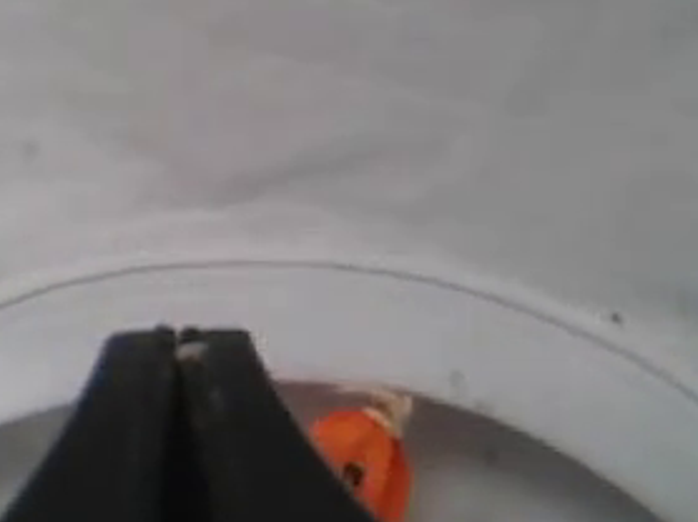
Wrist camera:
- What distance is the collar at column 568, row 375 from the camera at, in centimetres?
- The collar at column 568, row 375 sits about 19.3 centimetres away.
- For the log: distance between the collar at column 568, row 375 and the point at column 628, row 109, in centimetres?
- It comes to 4.0 centimetres.
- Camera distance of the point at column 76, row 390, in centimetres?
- Approximately 20.3 centimetres.
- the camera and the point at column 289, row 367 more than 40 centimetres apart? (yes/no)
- No
